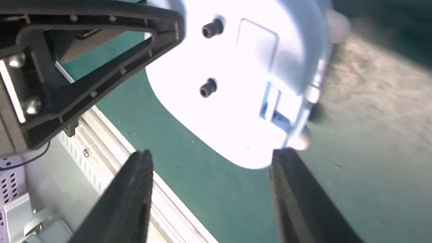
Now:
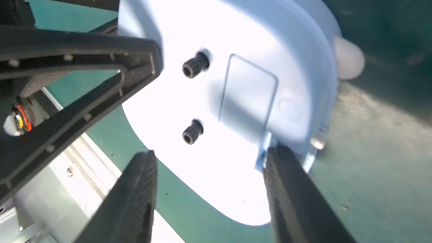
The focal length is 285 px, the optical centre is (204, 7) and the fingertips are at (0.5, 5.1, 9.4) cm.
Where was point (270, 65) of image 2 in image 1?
[273, 26]
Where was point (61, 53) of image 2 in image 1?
[107, 14]
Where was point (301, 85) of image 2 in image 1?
[298, 43]
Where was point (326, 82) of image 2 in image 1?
[318, 44]
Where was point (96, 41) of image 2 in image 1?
[134, 8]
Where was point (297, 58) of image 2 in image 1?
[296, 22]
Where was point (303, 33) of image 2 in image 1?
[301, 3]
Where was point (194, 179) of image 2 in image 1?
[205, 130]
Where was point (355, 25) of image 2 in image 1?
[345, 2]
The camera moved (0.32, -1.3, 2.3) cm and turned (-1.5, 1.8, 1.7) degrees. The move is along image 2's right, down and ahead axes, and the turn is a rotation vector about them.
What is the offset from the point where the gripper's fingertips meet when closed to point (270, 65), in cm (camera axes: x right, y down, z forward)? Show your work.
Same point in image 1: (273, 26)
Lens distortion: small
With the camera's turn undone = (273, 26) rotated by (1.5, -1.8, -1.7) degrees = (264, 17)
Parallax in y = 17 - 65 = -48 px
Pixels from centre = 17 - 7 = 10 px
Depth = (focal length × move down - pixels from centre × move ahead) / parallax = (285 × (-1.3) - 10 × 2.3) / (-48) = (-370.5 - 23) / (-48) = -393.5 / (-48) = 8.2 cm
Right of the camera = (x - centre x) × depth / focal length = (270 - 204) × 8.2 / 285 = 1.9 cm
Down from the camera = (y - centre y) × depth / focal length = (65 - 7) × 8.2 / 285 = 1.7 cm
From the fingertips = (right, down, depth) - fingertips = (1.9, 1.7, 8.2) - (0.5, 5.1, 9.4) = (1.4, -3.4, -1.2) cm
Would closing now pinch that exact spot? no
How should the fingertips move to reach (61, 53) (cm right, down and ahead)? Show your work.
Same point in image 1: (107, 14)
Lens distortion: small
With the camera's turn undone = (107, 14) rotated by (1.5, -1.8, -1.7) degrees = (97, 10)
Parallax in y = 10 - 53 = -43 px
Pixels from centre = 10 - 7 = 3 px
Depth = (focal length × move down - pixels from centre × move ahead) / parallax = (285 × (-1.3) - 3 × 2.3) / (-43) = (-370.5 - 6.9) / (-43) = -377.4 / (-43) = 8.8 cm
Right of the camera = (x - centre x) × depth / focal length = (61 - 204) × 8.8 / 285 = -4.4 cm
Down from the camera = (y - centre y) × depth / focal length = (53 - 7) × 8.8 / 285 = 1.4 cm
From the fingertips = (right, down, depth) - fingertips = (-4.4, 1.4, 8.8) - (0.5, 5.1, 9.4) = (-4.9, -3.7, -0.6) cm
Would closing now pinch that exact spot? no
